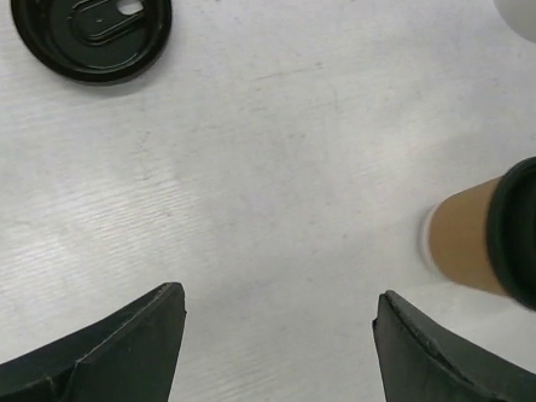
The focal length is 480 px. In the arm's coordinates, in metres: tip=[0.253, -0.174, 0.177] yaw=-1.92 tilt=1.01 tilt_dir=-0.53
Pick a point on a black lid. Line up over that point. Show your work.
Black lid: at (92, 9)
Going straight down, the gripper lands at: (220, 294)
Error right in the image ≈ -0.085 m
Error up in the image ≈ 0.175 m
Image right, in the arm's axes = (cos(yaw), sin(yaw)) = (cos(-1.92), sin(-1.92)) = (-0.342, -0.940)
Image up, in the arm's axes = (-sin(yaw), cos(yaw)) = (0.940, -0.342)
Move = error right × image right + error up × image up = -0.085 × (-0.342, -0.940) + 0.175 × (0.940, -0.342) = (0.194, 0.020) m
Target = tip + move = (0.253, -0.174) + (0.194, 0.020) = (0.447, -0.154) m
Distance to move = √(0.194² + 0.020²) = 0.195 m
Lined up to begin with (within 0.02 m)? 0.195 ≥ 0.02, so no
